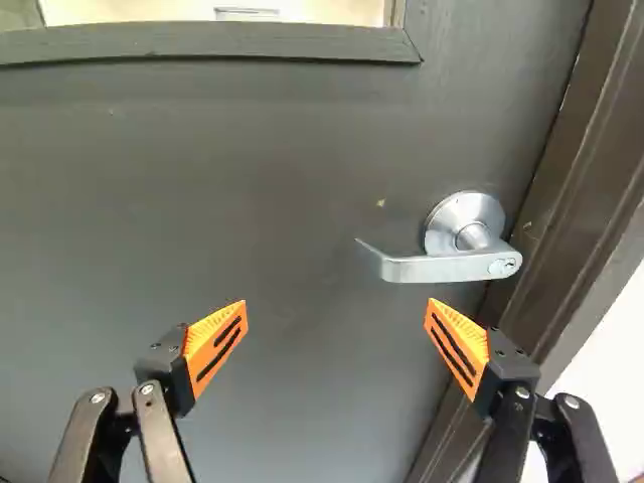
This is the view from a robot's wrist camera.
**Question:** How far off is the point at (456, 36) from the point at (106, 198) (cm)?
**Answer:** roughly 32.7 cm

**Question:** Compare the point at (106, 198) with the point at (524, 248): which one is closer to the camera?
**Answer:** the point at (106, 198)

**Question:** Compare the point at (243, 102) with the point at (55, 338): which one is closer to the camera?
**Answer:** the point at (243, 102)

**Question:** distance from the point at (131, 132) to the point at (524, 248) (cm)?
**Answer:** roughly 39.0 cm

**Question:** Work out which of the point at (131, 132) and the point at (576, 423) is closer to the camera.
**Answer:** the point at (576, 423)

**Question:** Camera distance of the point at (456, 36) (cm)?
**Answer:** roughly 18.0 cm

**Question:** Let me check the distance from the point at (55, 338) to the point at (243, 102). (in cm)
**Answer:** roughly 37.4 cm

